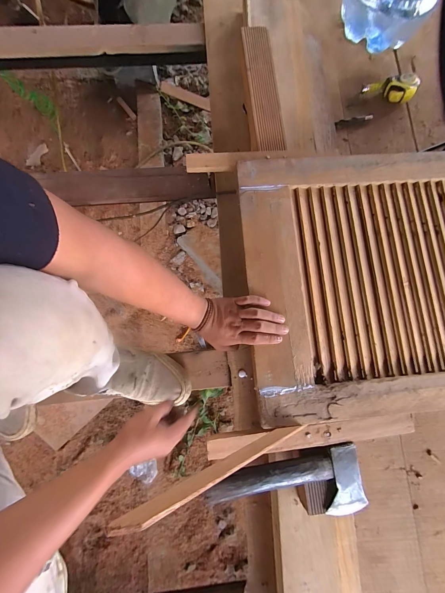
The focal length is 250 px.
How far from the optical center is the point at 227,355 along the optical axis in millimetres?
605

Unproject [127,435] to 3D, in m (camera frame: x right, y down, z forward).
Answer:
(-0.147, 0.216, 0.394)

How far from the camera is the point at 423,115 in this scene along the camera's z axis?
0.745 meters

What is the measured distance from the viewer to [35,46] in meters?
0.735

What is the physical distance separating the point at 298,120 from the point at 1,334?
2.414 ft

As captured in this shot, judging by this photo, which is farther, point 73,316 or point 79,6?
point 79,6

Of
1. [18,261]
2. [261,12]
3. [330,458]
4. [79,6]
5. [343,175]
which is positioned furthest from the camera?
[79,6]

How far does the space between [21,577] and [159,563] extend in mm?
1379

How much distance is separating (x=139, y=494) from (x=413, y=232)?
161.4cm

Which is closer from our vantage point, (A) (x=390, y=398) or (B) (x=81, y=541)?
(A) (x=390, y=398)

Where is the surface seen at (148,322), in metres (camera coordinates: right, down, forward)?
(-0.426, 0.153, 1.472)

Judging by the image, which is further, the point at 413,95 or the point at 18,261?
the point at 413,95

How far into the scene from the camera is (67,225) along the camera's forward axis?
22.4 centimetres

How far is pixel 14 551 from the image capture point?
0.933 feet

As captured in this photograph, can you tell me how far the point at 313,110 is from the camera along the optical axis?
652 mm

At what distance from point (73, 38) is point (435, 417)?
54.76 inches

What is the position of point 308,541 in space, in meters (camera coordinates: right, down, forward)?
(0.158, 0.451, 0.467)

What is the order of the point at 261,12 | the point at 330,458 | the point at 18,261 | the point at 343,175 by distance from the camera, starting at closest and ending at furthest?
1. the point at 18,261
2. the point at 330,458
3. the point at 343,175
4. the point at 261,12

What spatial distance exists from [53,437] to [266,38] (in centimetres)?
179.5

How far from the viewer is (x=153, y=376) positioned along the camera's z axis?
55.4 centimetres

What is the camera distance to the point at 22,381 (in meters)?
0.183

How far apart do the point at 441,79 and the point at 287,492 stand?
1.211 metres

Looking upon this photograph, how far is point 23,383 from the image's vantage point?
0.185 metres
